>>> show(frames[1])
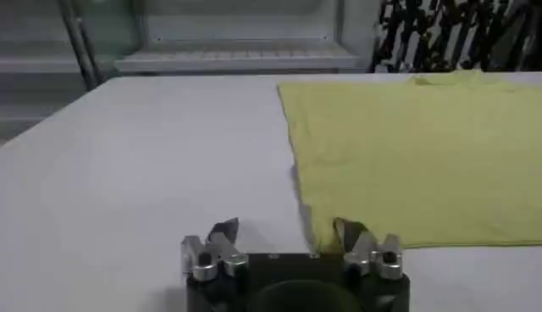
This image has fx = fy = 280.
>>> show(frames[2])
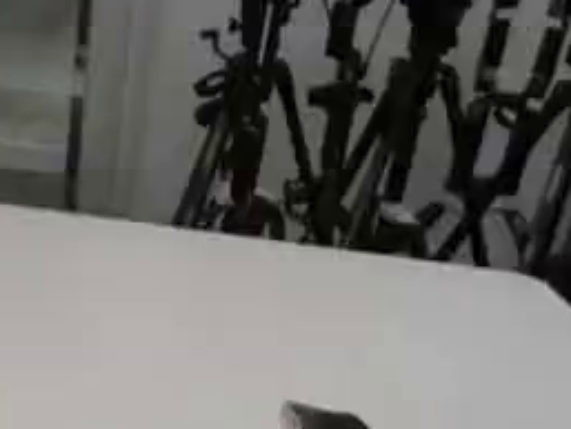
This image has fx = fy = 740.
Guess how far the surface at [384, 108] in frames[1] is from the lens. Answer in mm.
455 mm, roughly.
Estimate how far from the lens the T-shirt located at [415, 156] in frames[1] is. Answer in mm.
Estimated at 327 mm.
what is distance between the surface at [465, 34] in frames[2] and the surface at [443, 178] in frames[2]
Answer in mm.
279 mm
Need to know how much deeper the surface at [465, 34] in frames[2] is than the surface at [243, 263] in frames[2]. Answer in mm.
Depth difference is 948 mm.
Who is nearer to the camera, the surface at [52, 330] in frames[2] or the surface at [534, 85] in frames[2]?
That would be the surface at [52, 330] in frames[2].
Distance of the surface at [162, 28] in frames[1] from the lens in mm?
Estimated at 1278 mm.
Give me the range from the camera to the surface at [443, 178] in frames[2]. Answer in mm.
Roughly 1554 mm.
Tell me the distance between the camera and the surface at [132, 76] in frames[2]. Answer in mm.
Close to 1524 mm.
